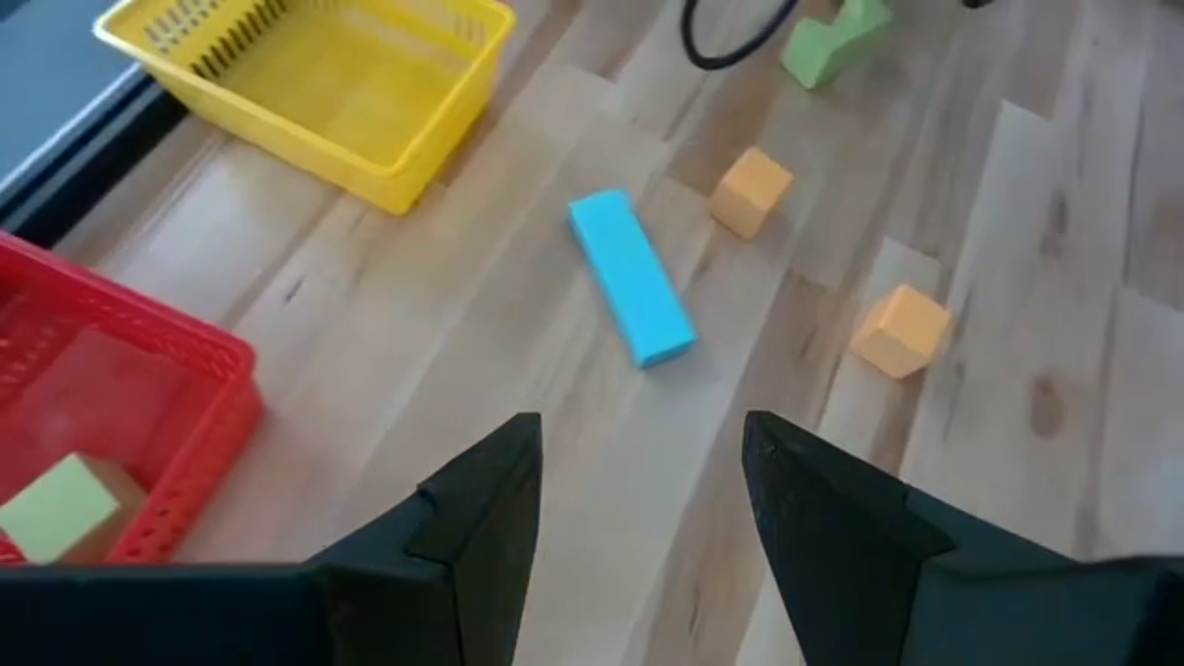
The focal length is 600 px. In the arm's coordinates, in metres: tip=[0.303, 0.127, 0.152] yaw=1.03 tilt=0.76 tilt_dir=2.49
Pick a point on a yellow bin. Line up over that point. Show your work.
Yellow bin: pixel (317, 84)
Going straight down, the gripper lands at: (580, 530)
Gap right in the picture ≈ -0.147 m
Gap up in the picture ≈ 0.231 m
Picture right, in the arm's axes = (cos(yaw), sin(yaw)) = (cos(1.03), sin(1.03)) = (0.515, 0.857)
Picture up, in the arm's axes = (-sin(yaw), cos(yaw)) = (-0.857, 0.515)
Move = gap right × picture right + gap up × picture up = -0.147 × (0.515, 0.857) + 0.231 × (-0.857, 0.515) = (-0.274, -0.007) m
Target = tip + move = (0.303, 0.127) + (-0.274, -0.007) = (0.029, 0.120) m
Distance to move = √((-0.274)² + (-0.007)²) = 0.274 m
Lined up before moving (within 0.02 m)? 0.274 ≥ 0.02, so no
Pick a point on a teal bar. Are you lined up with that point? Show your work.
Teal bar: pixel (631, 278)
Going straight down, the gripper lands at: (580, 530)
Gap right in the picture ≈ 0.023 m
Gap up in the picture ≈ 0.117 m
Picture right, in the arm's axes = (cos(yaw), sin(yaw)) = (cos(1.03), sin(1.03)) = (0.515, 0.857)
Picture up, in the arm's axes = (-sin(yaw), cos(yaw)) = (-0.857, 0.515)
Move = gap right × picture right + gap up × picture up = 0.023 × (0.515, 0.857) + 0.117 × (-0.857, 0.515) = (-0.088, 0.080) m
Target = tip + move = (0.303, 0.127) + (-0.088, 0.080) = (0.215, 0.207) m
Distance to move = √((-0.088)² + 0.080²) = 0.119 m
Lined up (within 0.02 m)? 0.119 ≥ 0.02, so no
